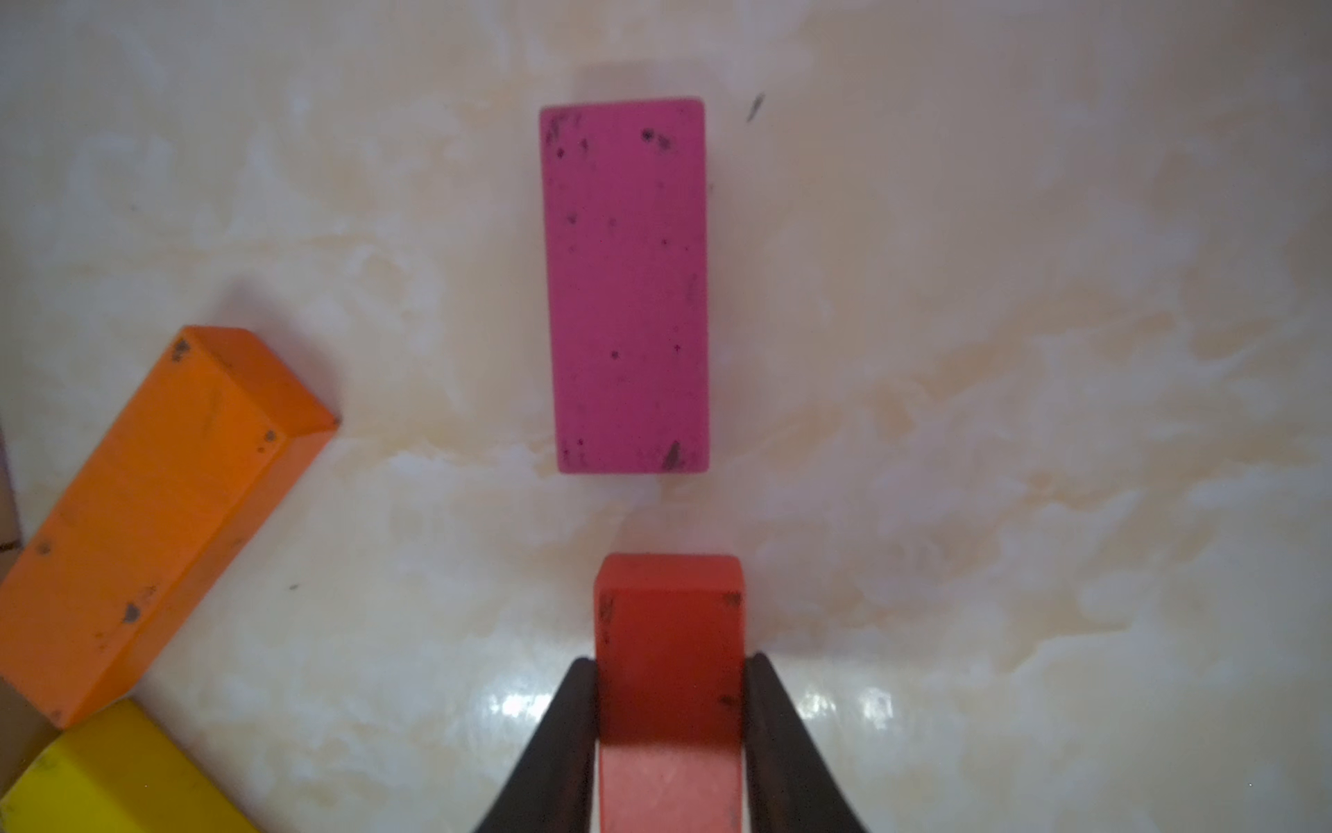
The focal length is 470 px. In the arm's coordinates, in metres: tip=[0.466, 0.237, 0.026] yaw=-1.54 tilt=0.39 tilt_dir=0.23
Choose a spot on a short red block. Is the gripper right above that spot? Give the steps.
Short red block: pixel (670, 627)
Where the gripper would land: (662, 684)
Gap right in the image ≈ 0.001 m
Gap up in the image ≈ 0.015 m
Image right, in the arm's axes = (cos(yaw), sin(yaw)) = (cos(-1.54), sin(-1.54)) = (0.031, -1.000)
Image up, in the arm's axes = (-sin(yaw), cos(yaw)) = (1.000, 0.031)
Move = gap right × image right + gap up × image up = 0.001 × (0.031, -1.000) + 0.015 × (1.000, 0.031) = (0.015, -0.001) m
New position = tip + move = (0.466, 0.237) + (0.015, -0.001) = (0.481, 0.236) m
Length of the move = √(0.015² + (-0.001)²) = 0.015 m
Lined up (within 0.02 m)? 0.015 < 0.02, so yes
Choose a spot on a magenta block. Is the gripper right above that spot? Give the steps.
Magenta block: pixel (627, 286)
Where the gripper would land: (662, 684)
Gap right in the image ≈ -0.007 m
Gap up in the image ≈ 0.073 m
Image right, in the arm's axes = (cos(yaw), sin(yaw)) = (cos(-1.54), sin(-1.54)) = (0.031, -1.000)
Image up, in the arm's axes = (-sin(yaw), cos(yaw)) = (1.000, 0.031)
Move = gap right × image right + gap up × image up = -0.007 × (0.031, -1.000) + 0.073 × (1.000, 0.031) = (0.073, 0.009) m
New position = tip + move = (0.466, 0.237) + (0.073, 0.009) = (0.539, 0.246) m
Length of the move = √(0.073² + 0.009²) = 0.074 m
Lined up (within 0.02 m)? 0.074 ≥ 0.02, so no
